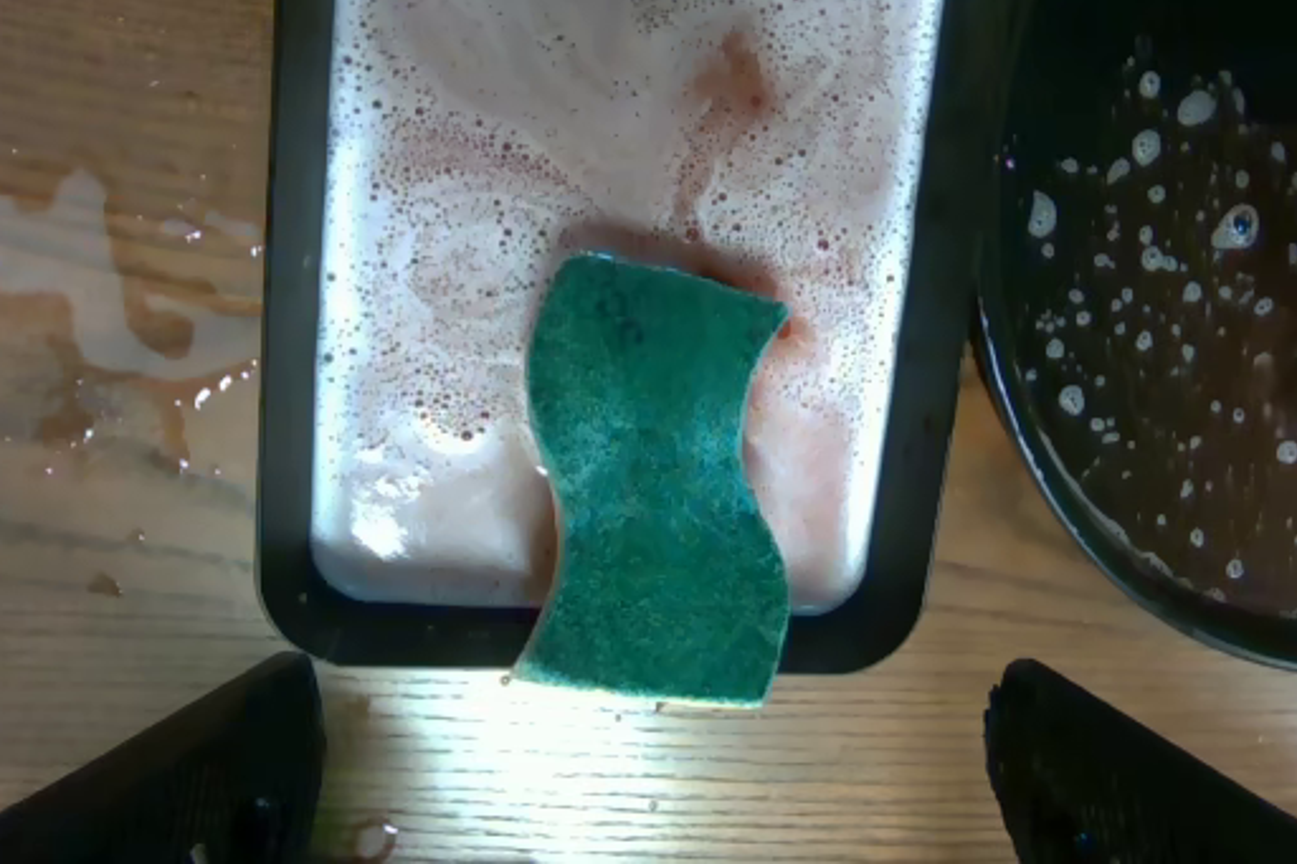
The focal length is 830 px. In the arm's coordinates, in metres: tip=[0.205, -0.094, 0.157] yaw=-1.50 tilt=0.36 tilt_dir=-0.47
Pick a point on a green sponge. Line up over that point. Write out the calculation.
Green sponge: pixel (657, 482)
Where the gripper would land: (561, 459)
Offset right in the image ~ 0.026 m
Offset up in the image ~ -0.006 m
Image right, in the arm's axes = (cos(yaw), sin(yaw)) = (cos(-1.50), sin(-1.50)) = (0.071, -0.997)
Image up, in the arm's axes = (-sin(yaw), cos(yaw)) = (0.997, 0.071)
Move = offset right * image right + offset up * image up = 0.026 * (0.071, -0.997) + (-0.006) * (0.997, 0.071) = (-0.004, -0.026) m
Goal = tip + move = (0.205, -0.094) + (-0.004, -0.026) = (0.201, -0.120) m
Distance to move = sqrt((-0.004)**2 + (-0.026)**2) = 0.026 m
Lined up before the move (within 0.02 m)? 0.026 >= 0.02, so no
